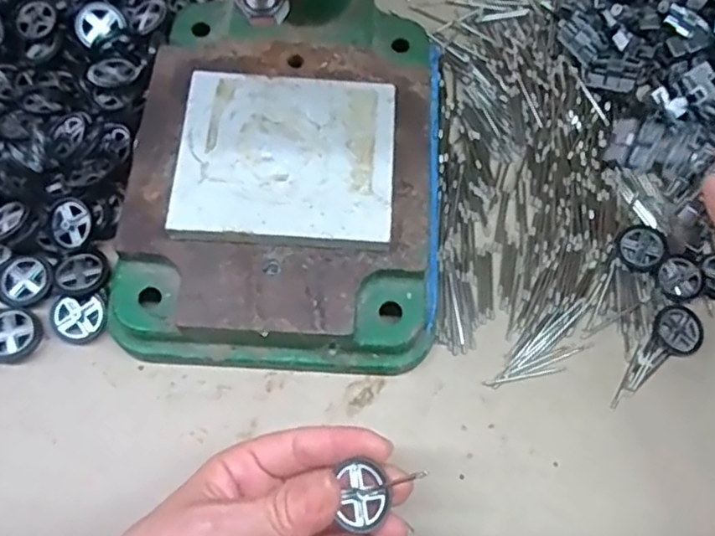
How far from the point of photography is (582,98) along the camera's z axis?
39.3cm

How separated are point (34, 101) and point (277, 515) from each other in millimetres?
276

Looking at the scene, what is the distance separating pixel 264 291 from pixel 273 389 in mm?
56

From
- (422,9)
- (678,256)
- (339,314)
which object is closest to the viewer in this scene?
(339,314)

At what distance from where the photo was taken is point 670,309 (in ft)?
1.132

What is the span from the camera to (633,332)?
1.124 ft

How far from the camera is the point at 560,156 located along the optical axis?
14.95 inches

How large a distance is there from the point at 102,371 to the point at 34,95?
167 mm

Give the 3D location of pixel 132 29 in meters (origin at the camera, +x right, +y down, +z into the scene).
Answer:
(-0.131, -0.139, 0.374)

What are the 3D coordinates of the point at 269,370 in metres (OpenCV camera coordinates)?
(-0.045, 0.053, 0.330)

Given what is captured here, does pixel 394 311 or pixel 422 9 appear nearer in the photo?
pixel 394 311

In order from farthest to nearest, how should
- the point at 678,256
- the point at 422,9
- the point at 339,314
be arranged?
the point at 422,9 > the point at 678,256 > the point at 339,314

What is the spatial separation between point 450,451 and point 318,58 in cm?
22.5

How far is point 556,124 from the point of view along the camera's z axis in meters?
0.387

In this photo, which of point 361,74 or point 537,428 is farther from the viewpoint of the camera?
point 361,74

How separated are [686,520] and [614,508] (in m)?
0.035

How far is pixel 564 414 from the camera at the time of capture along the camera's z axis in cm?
32.6

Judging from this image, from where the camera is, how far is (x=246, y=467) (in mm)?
275

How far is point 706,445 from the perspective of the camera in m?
0.320

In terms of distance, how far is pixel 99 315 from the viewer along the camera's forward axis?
1.091 feet

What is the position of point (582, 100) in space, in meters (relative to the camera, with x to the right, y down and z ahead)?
(0.141, -0.105, 0.393)

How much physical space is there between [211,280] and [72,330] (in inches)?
3.31
